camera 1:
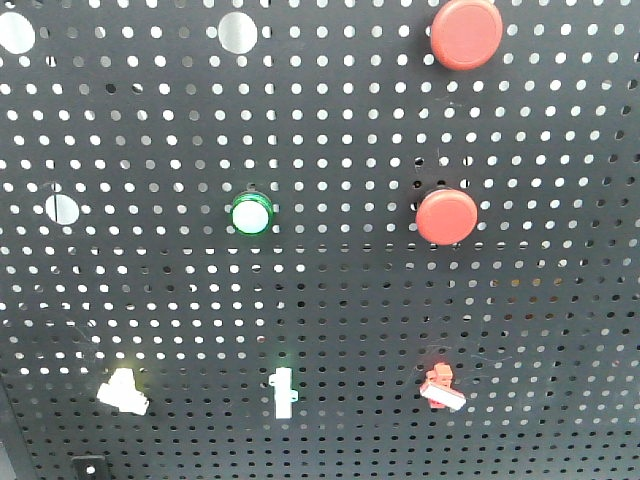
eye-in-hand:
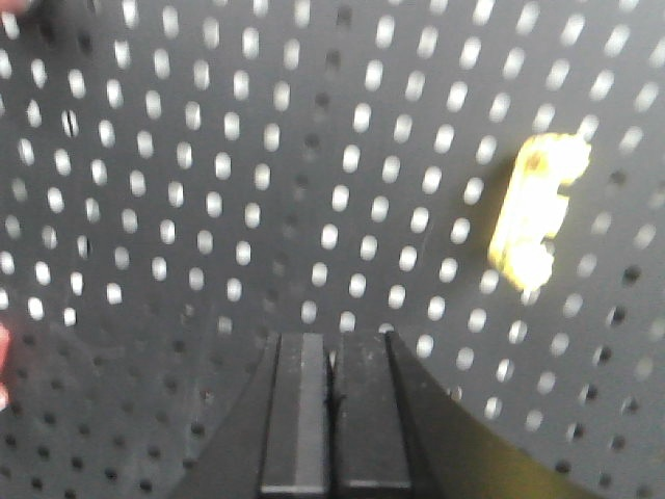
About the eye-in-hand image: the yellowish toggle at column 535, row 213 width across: 0.024 m
